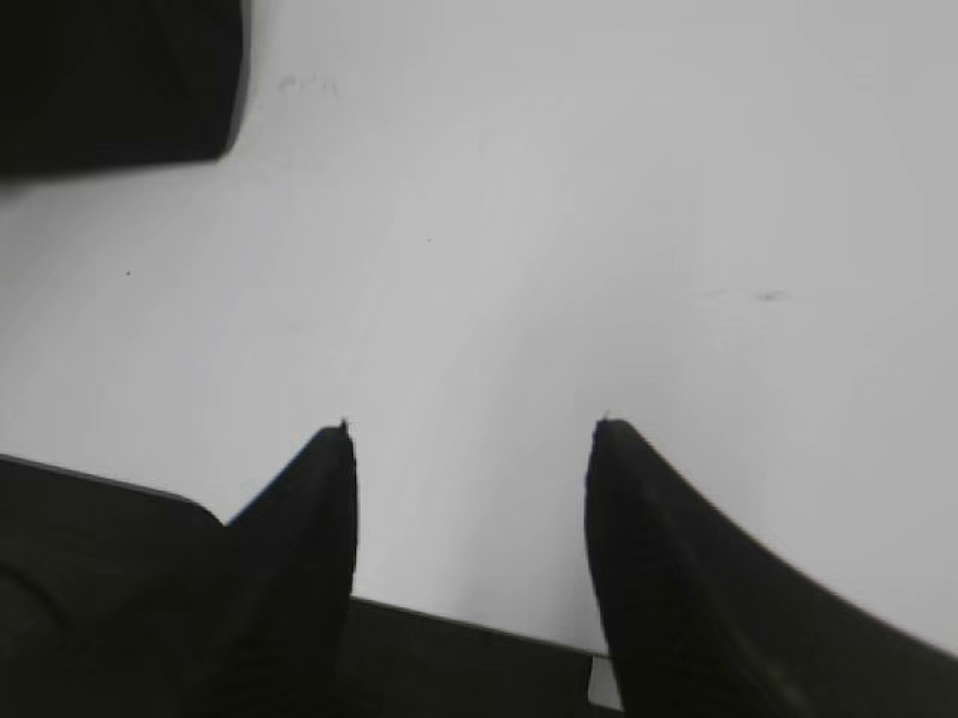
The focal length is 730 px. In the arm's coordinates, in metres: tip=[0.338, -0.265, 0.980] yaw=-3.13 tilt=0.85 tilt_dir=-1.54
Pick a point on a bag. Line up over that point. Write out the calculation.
Bag: at (114, 77)
Where the gripper would land: (477, 596)
Offset right in the image ≈ -0.167 m
Offset up in the image ≈ 0.228 m
Image right, in the arm's axes = (cos(yaw), sin(yaw)) = (cos(-3.13), sin(-3.13)) = (-1.000, -0.012)
Image up, in the arm's axes = (-sin(yaw), cos(yaw)) = (0.012, -1.000)
Move = offset right × image right + offset up × image up = -0.167 × (-1.000, -0.012) + 0.228 × (0.012, -1.000) = (0.170, -0.226) m
New position = tip + move = (0.338, -0.265) + (0.170, -0.226) = (0.508, -0.491) m
Distance to move = √(0.170² + (-0.226)²) = 0.283 m
Lined up already (within 0.02 m)? 0.283 ≥ 0.02, so no
